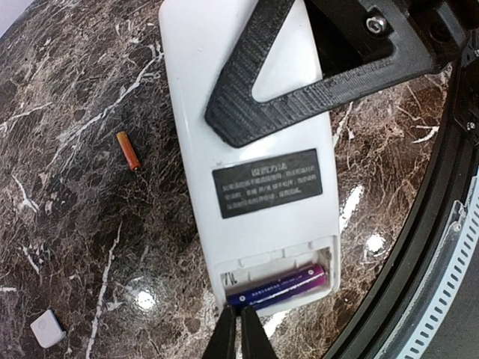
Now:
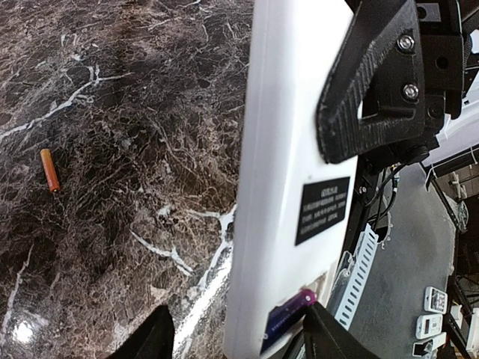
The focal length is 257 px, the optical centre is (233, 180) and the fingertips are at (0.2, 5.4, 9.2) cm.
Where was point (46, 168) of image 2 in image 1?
[124, 149]
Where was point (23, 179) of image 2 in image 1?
[105, 164]
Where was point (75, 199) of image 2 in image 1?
[156, 173]
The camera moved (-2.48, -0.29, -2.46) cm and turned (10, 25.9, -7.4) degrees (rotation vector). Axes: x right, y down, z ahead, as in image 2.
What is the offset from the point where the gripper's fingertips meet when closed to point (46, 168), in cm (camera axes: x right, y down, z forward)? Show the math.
In image 1: (124, 149)
Lens distortion: too large to triangulate
Depth ≈ 19.5 cm
Right of the camera ≈ -17.4 cm
Down from the camera ≈ -1.1 cm
From the fingertips = (right, down, depth) - fingertips = (-17.4, -1.1, 19.5) - (0.2, 5.4, 9.2) = (-17.6, -6.5, 10.3) cm
Would closing now pinch that exact spot? no
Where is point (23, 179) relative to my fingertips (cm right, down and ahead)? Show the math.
In image 1: (105, 164)
Lens distortion: too large to triangulate
Depth ≈ 18.8 cm
Right of the camera ≈ -20.0 cm
Down from the camera ≈ -0.1 cm
From the fingertips = (right, down, depth) - fingertips = (-20.0, -0.1, 18.8) - (0.2, 5.4, 9.2) = (-20.2, -5.5, 9.6) cm
Would closing now pinch that exact spot? no
